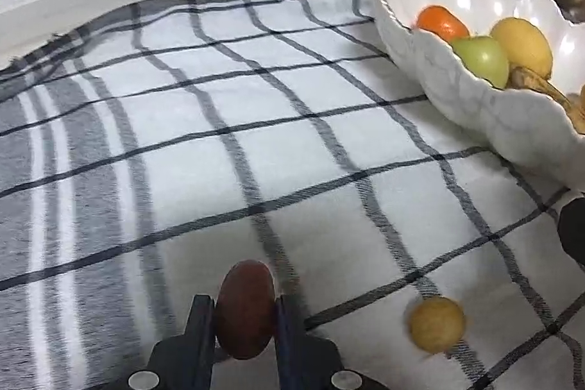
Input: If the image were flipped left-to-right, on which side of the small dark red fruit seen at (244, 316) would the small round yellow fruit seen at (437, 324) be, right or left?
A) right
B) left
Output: B
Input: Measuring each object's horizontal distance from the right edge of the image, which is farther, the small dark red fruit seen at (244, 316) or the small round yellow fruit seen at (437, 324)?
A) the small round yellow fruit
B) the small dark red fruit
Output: B
